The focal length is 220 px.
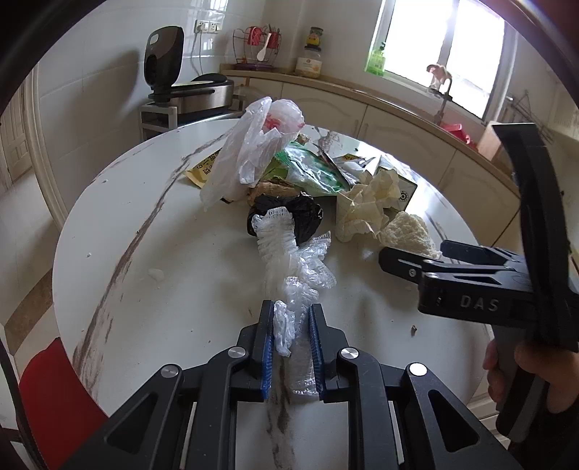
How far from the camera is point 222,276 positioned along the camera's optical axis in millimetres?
196

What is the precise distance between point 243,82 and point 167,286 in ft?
4.287

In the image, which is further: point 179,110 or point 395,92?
point 395,92

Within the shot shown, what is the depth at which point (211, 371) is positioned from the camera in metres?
0.067

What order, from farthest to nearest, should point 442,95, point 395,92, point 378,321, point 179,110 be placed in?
point 395,92
point 442,95
point 179,110
point 378,321

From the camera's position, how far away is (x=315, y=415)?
5.12 inches

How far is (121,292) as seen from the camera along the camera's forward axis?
0.164m

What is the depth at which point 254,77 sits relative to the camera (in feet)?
3.327

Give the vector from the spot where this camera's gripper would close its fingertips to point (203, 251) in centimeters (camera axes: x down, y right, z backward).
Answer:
(-3.6, -7.9, -7.9)

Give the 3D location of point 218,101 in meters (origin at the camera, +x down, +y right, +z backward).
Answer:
(-0.656, -0.308, -0.850)

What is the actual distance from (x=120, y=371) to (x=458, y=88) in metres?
1.889

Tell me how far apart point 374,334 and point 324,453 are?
104 millimetres

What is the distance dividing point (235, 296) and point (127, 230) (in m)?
0.145

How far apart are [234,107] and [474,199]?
1.269m

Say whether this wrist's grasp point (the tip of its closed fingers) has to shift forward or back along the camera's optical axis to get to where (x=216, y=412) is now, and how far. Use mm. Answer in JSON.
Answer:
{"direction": "back", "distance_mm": 80}

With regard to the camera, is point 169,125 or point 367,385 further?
point 169,125

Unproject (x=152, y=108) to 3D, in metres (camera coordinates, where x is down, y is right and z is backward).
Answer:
(-0.635, -0.605, -0.777)

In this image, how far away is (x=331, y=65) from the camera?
1202 millimetres

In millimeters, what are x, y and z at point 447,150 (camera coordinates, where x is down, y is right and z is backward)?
(-448, 696, -809)

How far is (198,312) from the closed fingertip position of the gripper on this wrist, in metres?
0.080

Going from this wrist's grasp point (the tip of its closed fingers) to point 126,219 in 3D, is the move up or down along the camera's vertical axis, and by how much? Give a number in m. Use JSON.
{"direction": "up", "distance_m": 0.071}

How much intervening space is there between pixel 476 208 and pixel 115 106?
5.669ft

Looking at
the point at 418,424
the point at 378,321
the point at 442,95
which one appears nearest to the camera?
the point at 418,424

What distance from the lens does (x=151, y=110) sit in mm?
787

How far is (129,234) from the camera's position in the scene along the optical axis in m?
0.208

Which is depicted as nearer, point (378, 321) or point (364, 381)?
point (364, 381)

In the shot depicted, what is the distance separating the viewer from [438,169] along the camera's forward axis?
2.906 ft
